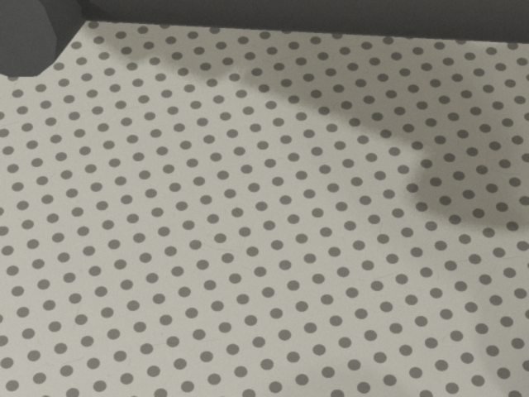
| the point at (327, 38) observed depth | 1.005 meters |
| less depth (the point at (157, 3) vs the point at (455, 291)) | the point at (157, 3) |
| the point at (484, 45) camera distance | 0.998 meters |
